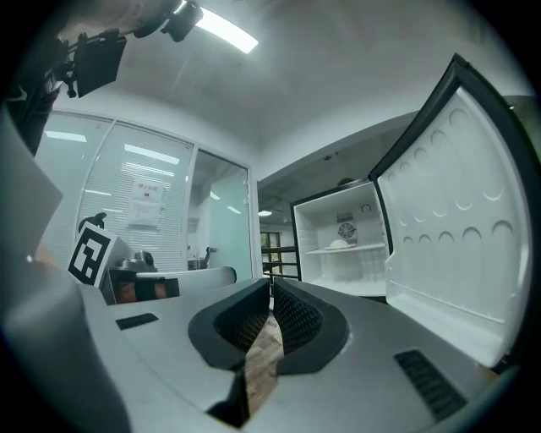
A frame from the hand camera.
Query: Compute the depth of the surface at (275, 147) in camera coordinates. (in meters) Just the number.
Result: 2.048
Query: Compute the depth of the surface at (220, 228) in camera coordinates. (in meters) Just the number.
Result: 1.771
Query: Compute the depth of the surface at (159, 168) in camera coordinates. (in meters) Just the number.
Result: 1.128
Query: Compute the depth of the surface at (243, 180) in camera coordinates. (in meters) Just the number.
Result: 2.180
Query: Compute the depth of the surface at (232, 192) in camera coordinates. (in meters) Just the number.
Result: 1.998
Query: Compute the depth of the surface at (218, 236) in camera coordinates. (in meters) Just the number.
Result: 1.733
